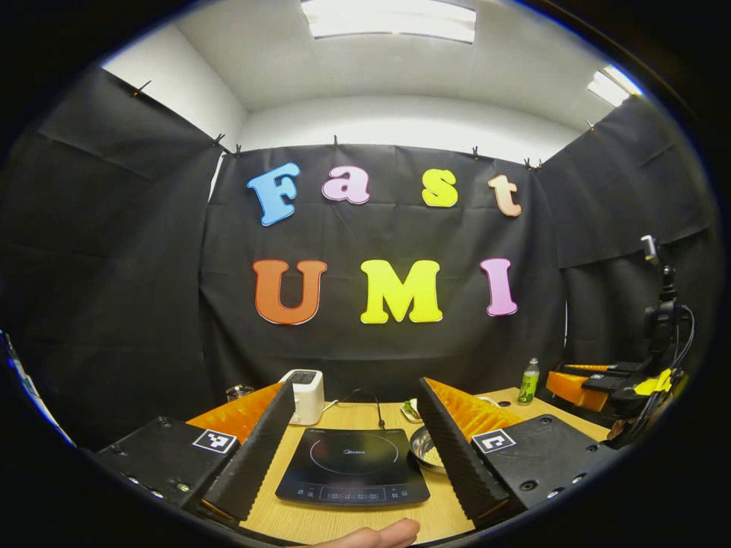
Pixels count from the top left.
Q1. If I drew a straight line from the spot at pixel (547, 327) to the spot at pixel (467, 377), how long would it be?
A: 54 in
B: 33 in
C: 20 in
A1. C

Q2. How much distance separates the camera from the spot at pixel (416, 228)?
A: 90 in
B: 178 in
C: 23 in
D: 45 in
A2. D

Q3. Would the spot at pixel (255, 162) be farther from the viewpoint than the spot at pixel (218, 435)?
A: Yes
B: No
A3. A

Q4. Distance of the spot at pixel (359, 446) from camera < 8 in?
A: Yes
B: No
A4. B

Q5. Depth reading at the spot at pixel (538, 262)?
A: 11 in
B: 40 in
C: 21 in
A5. B

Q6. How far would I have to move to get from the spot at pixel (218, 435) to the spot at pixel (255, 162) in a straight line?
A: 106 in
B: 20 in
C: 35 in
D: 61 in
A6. D

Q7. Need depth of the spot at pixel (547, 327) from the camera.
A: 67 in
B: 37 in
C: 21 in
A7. B

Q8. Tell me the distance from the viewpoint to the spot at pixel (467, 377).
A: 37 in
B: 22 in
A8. A

